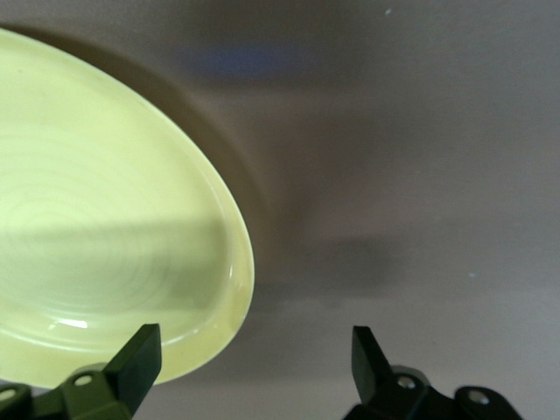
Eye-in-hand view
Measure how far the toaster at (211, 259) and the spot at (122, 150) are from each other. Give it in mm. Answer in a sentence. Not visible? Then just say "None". None
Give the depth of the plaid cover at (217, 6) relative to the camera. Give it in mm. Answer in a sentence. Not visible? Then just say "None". None
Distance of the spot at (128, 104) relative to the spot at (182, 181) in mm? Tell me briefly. Around 36 millimeters, point to point.
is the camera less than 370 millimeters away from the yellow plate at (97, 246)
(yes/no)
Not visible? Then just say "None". Yes.
